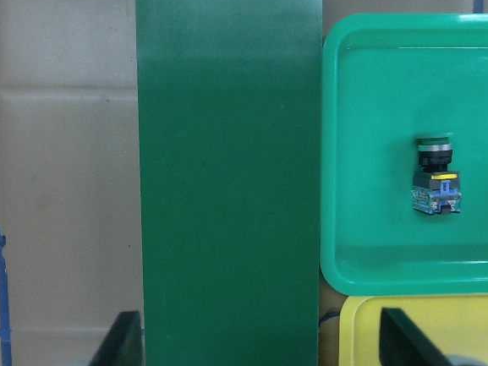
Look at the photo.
Lining the jaws up with the green tray at (407, 76) requires a translation of 16.4 cm right and 13.7 cm up.
Along where the gripper points, the separation between its tips and the green tray at (407, 76) is 24.0 cm.
